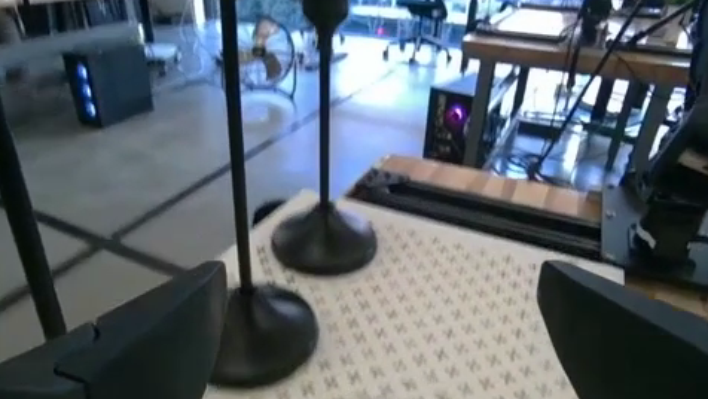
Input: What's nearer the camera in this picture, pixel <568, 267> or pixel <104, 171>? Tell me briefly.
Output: pixel <568, 267>
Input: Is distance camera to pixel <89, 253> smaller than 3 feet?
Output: no
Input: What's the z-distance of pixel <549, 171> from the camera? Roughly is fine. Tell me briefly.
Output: I'd estimate 8 feet.
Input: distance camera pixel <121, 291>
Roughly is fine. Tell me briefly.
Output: That's 6 feet.
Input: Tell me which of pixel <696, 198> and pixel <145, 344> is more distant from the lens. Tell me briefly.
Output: Pixel <696, 198> is further away.
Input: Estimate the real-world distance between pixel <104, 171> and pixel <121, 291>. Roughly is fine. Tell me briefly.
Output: It's about 4 feet.
